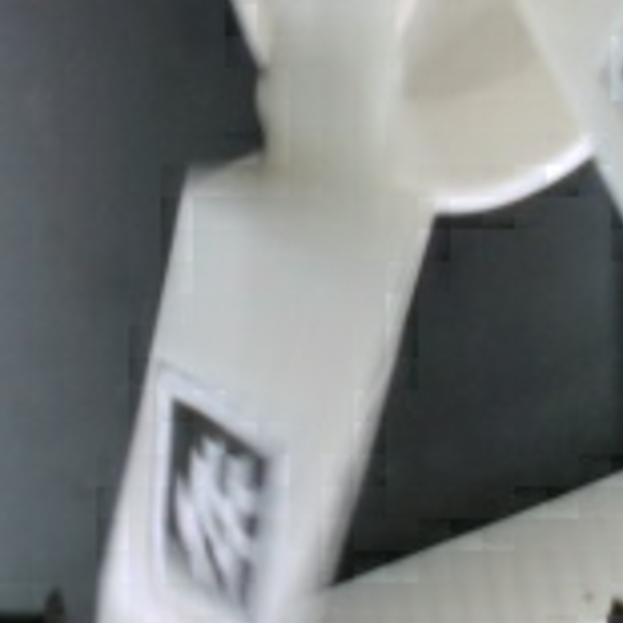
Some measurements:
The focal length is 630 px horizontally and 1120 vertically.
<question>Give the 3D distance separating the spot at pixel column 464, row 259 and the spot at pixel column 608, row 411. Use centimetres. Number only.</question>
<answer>7</answer>
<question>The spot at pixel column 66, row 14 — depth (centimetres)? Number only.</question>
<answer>14</answer>
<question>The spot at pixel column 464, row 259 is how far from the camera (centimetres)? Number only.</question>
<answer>19</answer>
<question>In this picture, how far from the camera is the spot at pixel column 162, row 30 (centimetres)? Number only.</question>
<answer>15</answer>
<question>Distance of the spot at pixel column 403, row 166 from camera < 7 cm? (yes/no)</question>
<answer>no</answer>
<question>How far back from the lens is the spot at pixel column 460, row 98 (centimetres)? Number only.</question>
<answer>15</answer>
